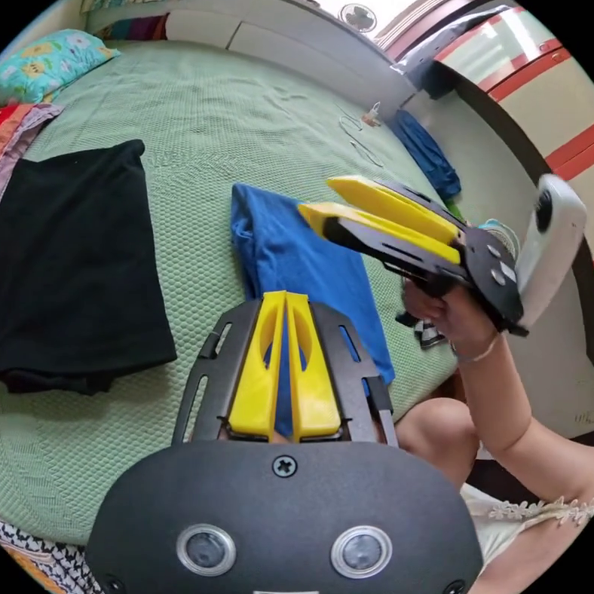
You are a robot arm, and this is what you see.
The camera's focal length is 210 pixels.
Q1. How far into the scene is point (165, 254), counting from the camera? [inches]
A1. 10.3

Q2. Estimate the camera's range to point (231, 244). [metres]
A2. 0.321

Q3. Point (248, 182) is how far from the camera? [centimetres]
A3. 38.5

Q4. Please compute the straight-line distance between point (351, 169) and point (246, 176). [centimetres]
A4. 44.0

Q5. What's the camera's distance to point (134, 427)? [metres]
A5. 0.185

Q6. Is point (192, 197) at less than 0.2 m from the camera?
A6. No.

